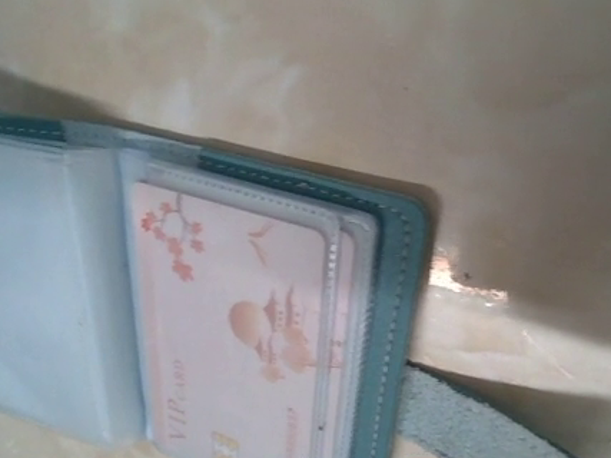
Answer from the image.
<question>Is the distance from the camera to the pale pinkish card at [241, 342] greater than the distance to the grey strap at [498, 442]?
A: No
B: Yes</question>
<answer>B: Yes</answer>
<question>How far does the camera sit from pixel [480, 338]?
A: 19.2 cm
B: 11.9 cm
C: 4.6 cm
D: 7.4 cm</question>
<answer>B: 11.9 cm</answer>
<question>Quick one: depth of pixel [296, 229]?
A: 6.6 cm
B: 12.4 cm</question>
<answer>B: 12.4 cm</answer>
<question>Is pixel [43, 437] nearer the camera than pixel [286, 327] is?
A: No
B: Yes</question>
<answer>A: No</answer>
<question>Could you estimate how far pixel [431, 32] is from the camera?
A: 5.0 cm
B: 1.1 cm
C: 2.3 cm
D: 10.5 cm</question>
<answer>D: 10.5 cm</answer>
